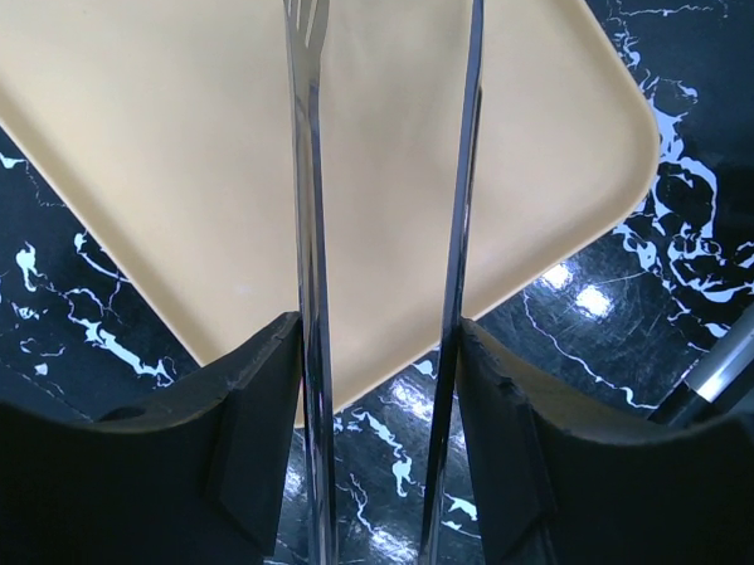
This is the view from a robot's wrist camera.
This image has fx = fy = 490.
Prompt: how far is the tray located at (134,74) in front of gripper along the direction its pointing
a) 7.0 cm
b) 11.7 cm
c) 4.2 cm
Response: b)

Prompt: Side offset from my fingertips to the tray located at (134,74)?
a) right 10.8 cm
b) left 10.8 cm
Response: b)

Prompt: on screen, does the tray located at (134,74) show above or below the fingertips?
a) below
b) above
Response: b)

